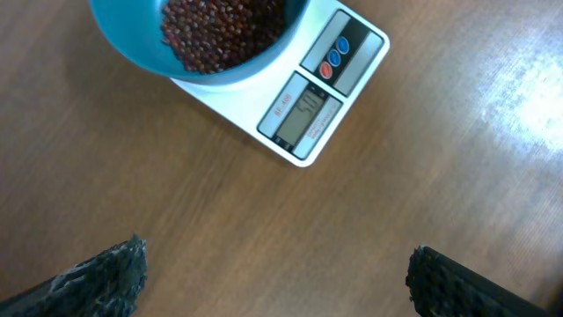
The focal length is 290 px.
<question>What's the sideways correction so the jaws line up with the display at (308,106)?
A. right by 2.5 cm
B. left by 2.5 cm</question>
<answer>A.</answer>
<question>How far is the scale at (288,105) displaced sideways from the gripper fingers?</question>
<answer>Right by 0.6 cm</answer>
<question>From the camera, how far is the scale at (288,105)?
A. 14.3 cm
B. 27.1 cm
C. 51.5 cm</question>
<answer>B.</answer>
<question>Along the tool's pointing axis, how far past the tip is the display at (308,106)?
A. 161.7 cm
B. 79.9 cm
C. 19.5 cm
D. 39.5 cm</question>
<answer>C.</answer>
